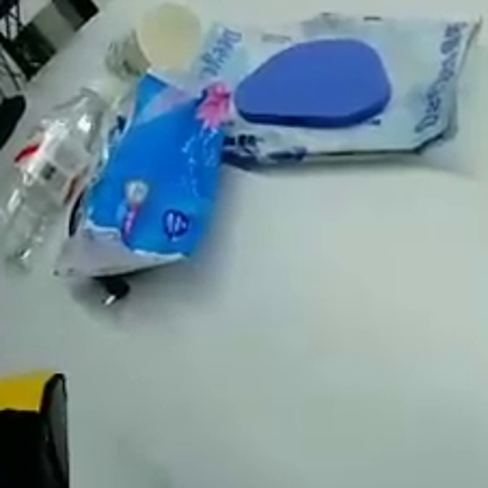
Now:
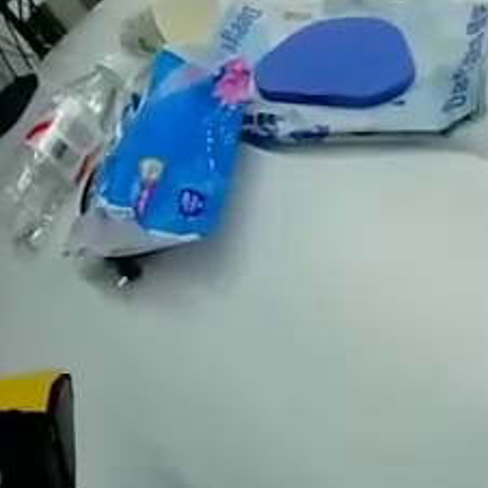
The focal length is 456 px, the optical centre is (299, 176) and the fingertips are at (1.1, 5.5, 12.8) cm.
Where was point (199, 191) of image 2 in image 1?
[183, 212]
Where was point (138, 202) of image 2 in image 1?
[125, 223]
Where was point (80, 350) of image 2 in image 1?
[72, 364]
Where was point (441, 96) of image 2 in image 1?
[415, 115]
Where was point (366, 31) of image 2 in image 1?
[342, 52]
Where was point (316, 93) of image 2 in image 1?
[295, 115]
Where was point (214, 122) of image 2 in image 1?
[197, 144]
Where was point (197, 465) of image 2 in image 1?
[189, 475]
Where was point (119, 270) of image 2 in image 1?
[107, 289]
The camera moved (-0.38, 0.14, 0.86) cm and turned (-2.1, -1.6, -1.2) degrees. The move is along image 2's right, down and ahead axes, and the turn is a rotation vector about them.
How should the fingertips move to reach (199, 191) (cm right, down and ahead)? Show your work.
Match in image 1: (183, 212)
Lens distortion: small
Corrected for the turn = (183, 212) rotated by (2.1, 1.6, 1.2) degrees = (196, 193)
Parallax in x = 196 - 199 = -3 px, too small to triangulate
Depth by eye ≈ 23.2 cm
Right of the camera = (x - centre x) · depth / focal length = (199 - 299) · 23.2 / 456 = -5.1 cm
Down from the camera = (y - centre y) · depth / focal length = (191 - 176) · 23.2 / 456 = 0.8 cm
From the fingertips = (right, down, depth) - fingertips = (-5.1, 0.8, 23.2) - (1.1, 5.5, 12.8) = (-6.2, -4.7, 10.4) cm
Would the fingertips close on that exact spot? no
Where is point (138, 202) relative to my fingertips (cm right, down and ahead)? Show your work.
Match in image 1: (125, 223)
Lens distortion: too large to triangulate
Depth by eye ≈ 23.4 cm
Right of the camera ≈ -8.6 cm
Down from the camera ≈ 1.4 cm
From the fingertips = (right, down, depth) - fingertips = (-8.6, 1.4, 23.4) - (1.1, 5.5, 12.8) = (-9.7, -4.1, 10.6) cm
Would the fingertips close on that exact spot? no
